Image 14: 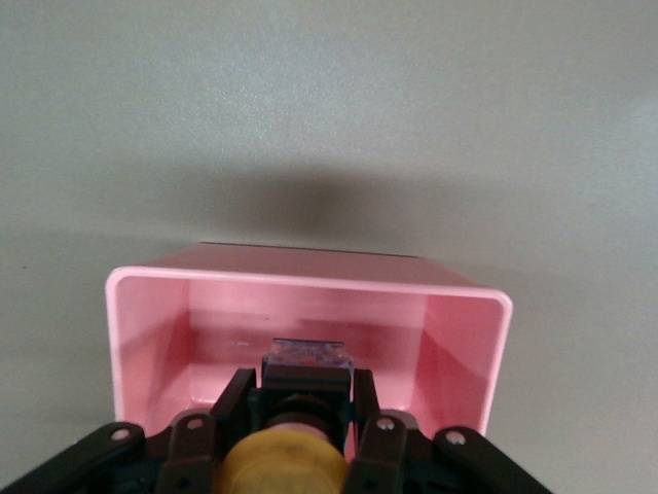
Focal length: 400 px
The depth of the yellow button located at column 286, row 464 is 10.6 cm.
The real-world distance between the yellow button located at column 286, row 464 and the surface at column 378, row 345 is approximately 12.0 cm.
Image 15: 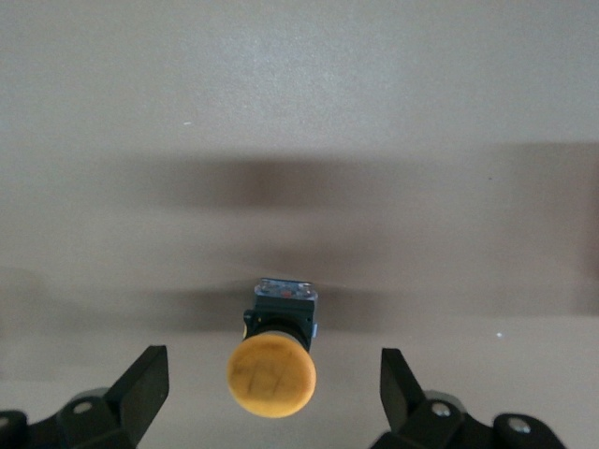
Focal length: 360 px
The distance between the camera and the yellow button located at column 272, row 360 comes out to 15.0 cm.
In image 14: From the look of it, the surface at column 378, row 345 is 22.0 cm from the camera.
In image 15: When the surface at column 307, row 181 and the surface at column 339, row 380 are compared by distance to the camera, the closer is the surface at column 307, row 181.
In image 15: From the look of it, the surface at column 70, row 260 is 21.7 cm from the camera.
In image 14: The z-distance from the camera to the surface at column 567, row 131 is 20.0 cm.
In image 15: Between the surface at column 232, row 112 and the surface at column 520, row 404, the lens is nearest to the surface at column 232, row 112.
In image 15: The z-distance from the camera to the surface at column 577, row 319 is 23.8 cm.
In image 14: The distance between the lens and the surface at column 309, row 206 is 20.1 cm.
